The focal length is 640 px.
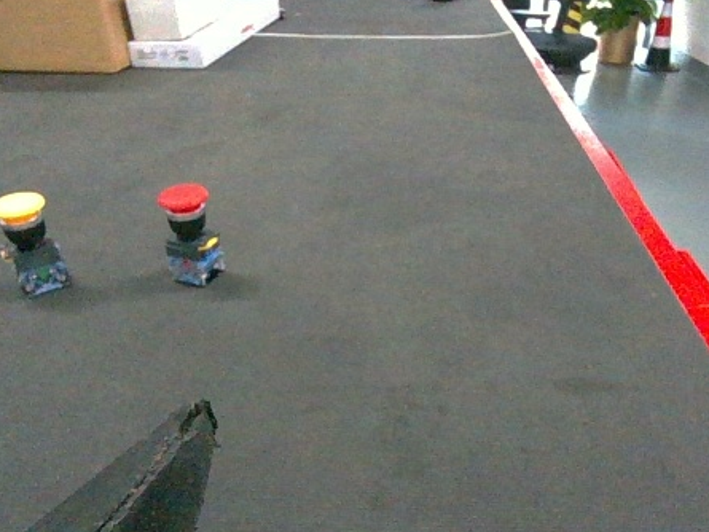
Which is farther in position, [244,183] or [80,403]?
[244,183]

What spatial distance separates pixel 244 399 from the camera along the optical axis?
1.394 ft

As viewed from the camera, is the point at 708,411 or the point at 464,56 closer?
the point at 708,411

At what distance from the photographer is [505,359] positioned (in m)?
0.450

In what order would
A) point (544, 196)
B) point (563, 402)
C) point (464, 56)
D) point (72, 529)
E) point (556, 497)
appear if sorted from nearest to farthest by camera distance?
point (72, 529), point (556, 497), point (563, 402), point (544, 196), point (464, 56)

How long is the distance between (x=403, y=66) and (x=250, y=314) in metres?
0.837

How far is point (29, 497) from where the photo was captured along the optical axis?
0.365m

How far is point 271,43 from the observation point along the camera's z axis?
1401mm

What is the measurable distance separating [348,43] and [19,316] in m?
1.049

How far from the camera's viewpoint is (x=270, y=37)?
1.452 meters

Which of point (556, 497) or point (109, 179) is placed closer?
point (556, 497)

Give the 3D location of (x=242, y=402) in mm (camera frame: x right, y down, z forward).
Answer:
(-72, 89, 422)

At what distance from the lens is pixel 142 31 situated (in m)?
1.200

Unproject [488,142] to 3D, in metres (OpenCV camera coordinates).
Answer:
(0.181, -0.167, 0.855)

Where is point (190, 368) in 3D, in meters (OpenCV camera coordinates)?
(-0.113, 0.071, 0.454)

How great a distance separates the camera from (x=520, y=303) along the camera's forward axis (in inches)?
20.23

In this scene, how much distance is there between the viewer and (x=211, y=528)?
1.120 feet

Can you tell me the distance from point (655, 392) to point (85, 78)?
1.084 metres

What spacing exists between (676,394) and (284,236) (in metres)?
0.374

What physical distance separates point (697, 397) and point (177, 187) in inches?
16.42

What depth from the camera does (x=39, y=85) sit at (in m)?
1.135

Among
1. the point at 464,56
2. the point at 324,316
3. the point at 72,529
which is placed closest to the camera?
the point at 72,529

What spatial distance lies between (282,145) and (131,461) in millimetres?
796
